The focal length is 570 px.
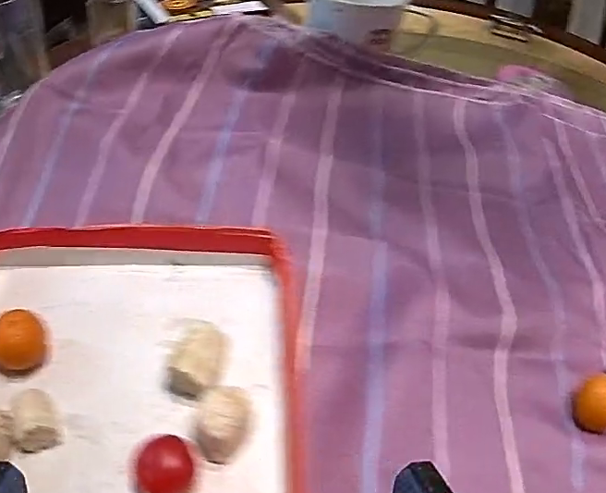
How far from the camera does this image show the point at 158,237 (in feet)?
1.187

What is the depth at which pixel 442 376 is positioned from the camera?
32.5 cm

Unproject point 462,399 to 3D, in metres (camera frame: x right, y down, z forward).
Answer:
(0.096, 0.086, 0.317)

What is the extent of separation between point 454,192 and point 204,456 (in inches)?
11.91

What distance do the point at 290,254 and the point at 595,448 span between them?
0.777 feet

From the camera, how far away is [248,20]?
1.687 feet

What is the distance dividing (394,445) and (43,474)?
18.8 cm

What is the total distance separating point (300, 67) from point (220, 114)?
0.349 feet

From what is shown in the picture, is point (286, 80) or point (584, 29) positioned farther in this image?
point (584, 29)

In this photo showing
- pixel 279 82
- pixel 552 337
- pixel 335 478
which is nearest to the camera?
pixel 335 478

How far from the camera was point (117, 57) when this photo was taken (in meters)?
0.456

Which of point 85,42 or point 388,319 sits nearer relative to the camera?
point 388,319

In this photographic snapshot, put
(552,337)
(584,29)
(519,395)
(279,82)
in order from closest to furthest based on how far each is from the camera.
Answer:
(519,395) → (552,337) → (279,82) → (584,29)

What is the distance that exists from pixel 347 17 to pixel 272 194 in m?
0.226

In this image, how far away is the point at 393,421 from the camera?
0.985ft

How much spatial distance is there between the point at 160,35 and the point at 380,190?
0.236 meters

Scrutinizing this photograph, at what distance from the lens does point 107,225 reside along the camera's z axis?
35.5 centimetres

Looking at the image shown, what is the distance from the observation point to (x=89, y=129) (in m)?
0.423

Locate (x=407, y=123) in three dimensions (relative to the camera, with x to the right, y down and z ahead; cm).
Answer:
(10.4, -12.1, 54.3)

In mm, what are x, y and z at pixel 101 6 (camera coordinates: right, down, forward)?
(-241, -311, 641)

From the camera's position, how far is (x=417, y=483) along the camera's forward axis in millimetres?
101

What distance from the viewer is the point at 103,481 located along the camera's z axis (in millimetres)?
257

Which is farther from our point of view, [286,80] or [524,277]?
[286,80]
